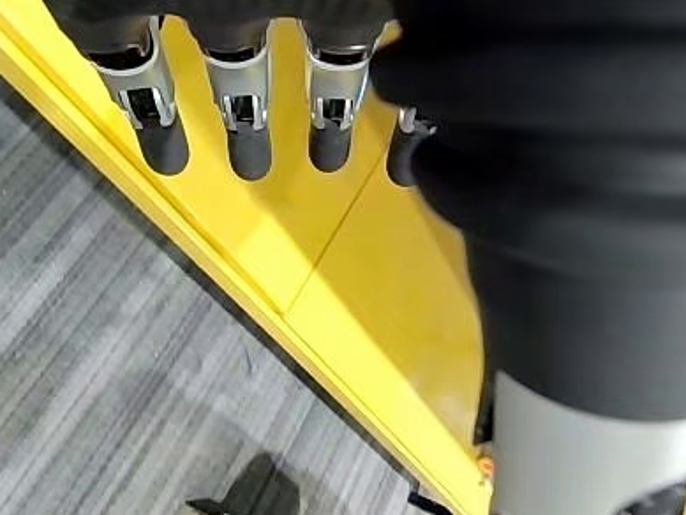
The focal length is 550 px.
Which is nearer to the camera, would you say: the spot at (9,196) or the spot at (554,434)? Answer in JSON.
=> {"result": "spot at (554,434)"}
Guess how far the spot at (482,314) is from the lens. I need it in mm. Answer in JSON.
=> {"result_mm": 68}
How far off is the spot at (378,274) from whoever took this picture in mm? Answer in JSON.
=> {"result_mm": 774}
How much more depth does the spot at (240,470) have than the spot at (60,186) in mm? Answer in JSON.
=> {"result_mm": 172}
